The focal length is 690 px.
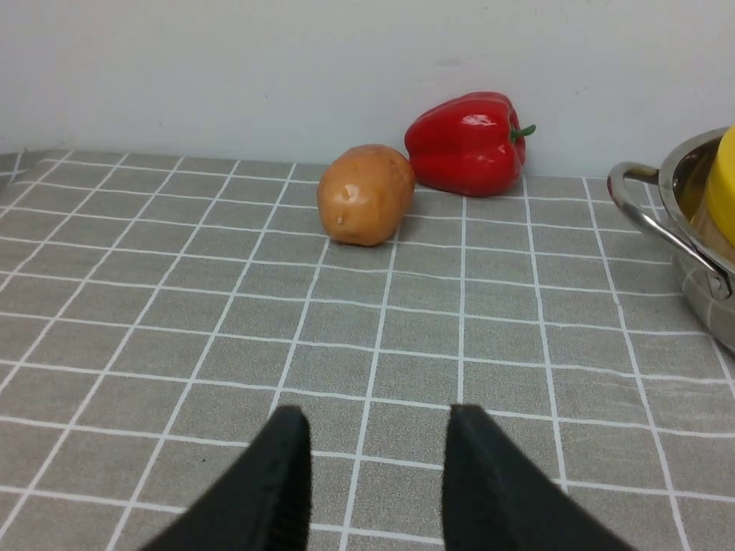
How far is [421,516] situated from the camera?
0.298 meters

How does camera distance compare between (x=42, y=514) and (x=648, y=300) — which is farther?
(x=648, y=300)

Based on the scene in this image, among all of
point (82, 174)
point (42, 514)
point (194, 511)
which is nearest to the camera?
point (194, 511)

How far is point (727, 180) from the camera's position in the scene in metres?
0.374

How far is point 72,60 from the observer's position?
0.552m

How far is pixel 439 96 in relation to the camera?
551mm

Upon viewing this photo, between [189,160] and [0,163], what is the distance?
16.4cm

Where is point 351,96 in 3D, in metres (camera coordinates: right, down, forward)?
(-0.013, -0.143, 0.556)

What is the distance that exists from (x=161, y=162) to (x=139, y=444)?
307mm

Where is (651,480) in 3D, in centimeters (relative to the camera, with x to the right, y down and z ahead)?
(13.0, 9.4, 31.7)

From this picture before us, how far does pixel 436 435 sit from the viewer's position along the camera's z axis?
33.6cm

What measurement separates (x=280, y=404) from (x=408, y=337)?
8.8 cm

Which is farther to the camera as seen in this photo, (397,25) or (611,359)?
(397,25)

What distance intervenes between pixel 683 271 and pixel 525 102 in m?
0.218

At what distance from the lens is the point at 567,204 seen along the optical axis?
20.84 inches

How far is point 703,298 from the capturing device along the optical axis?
1.228 ft

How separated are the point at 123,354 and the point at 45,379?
4.0cm

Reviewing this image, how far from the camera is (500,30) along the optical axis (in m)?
0.519

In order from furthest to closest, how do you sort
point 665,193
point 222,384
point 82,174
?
point 82,174, point 665,193, point 222,384

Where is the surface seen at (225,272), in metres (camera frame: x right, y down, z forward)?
(-0.091, -0.002, 0.444)

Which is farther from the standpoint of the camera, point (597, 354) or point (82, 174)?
point (82, 174)

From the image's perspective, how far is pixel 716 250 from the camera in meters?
0.381

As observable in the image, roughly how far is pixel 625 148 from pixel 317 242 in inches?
10.81
